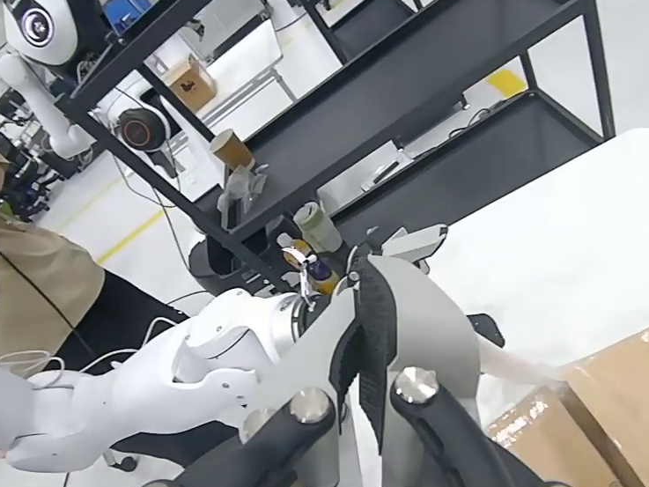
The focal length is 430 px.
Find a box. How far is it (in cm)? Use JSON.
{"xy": [188, 78], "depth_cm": 162.1}
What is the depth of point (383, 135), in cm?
74.4
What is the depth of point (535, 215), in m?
0.645
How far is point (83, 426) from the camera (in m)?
0.463
